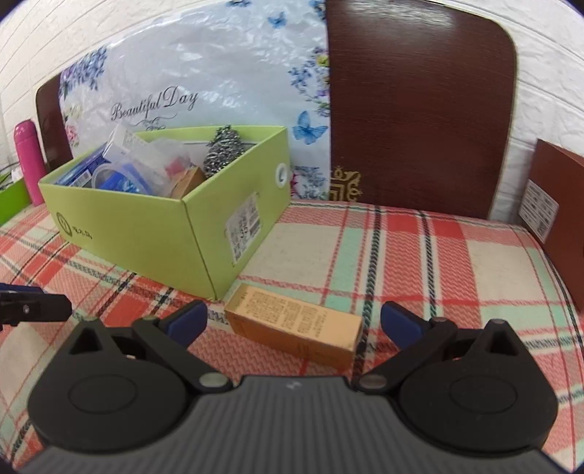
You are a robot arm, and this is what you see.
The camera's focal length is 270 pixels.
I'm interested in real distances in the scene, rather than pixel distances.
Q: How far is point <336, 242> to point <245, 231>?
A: It's about 8 cm.
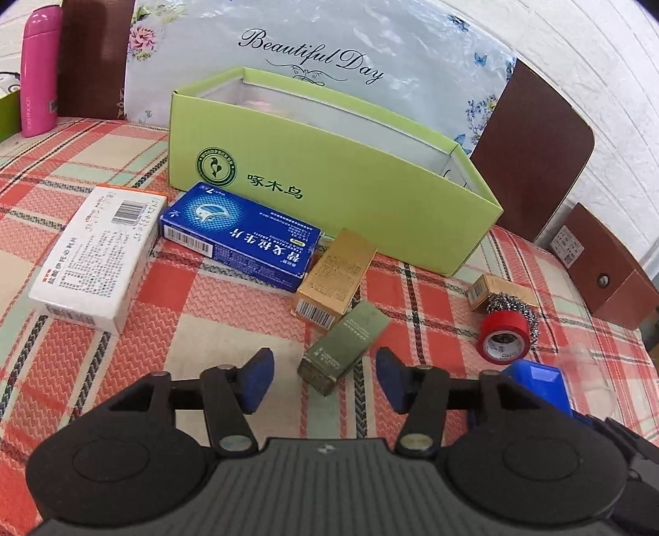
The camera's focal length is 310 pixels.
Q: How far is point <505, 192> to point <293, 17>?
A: It's about 38 cm.
